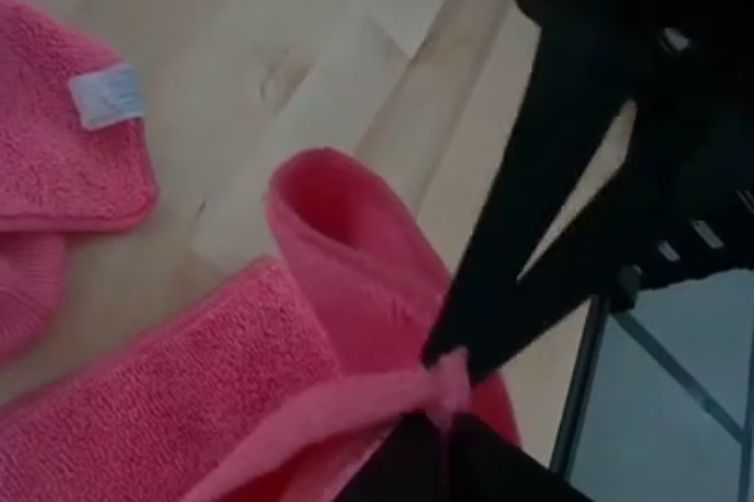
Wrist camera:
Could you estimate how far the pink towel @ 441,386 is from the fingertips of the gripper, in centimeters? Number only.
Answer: 1.3
